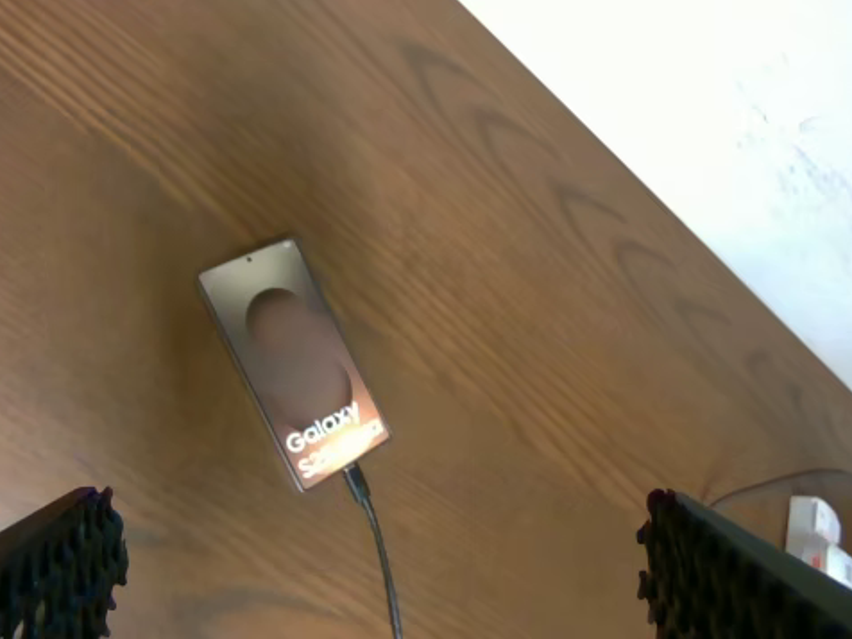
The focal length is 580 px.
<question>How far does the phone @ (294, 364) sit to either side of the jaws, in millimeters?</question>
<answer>left 67</answer>
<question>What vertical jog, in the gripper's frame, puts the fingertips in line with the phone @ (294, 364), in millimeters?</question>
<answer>down 131</answer>
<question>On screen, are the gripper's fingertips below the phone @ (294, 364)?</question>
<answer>yes</answer>
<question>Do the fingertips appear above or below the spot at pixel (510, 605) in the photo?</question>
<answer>above</answer>
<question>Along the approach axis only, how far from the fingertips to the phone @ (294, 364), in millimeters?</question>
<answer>272</answer>
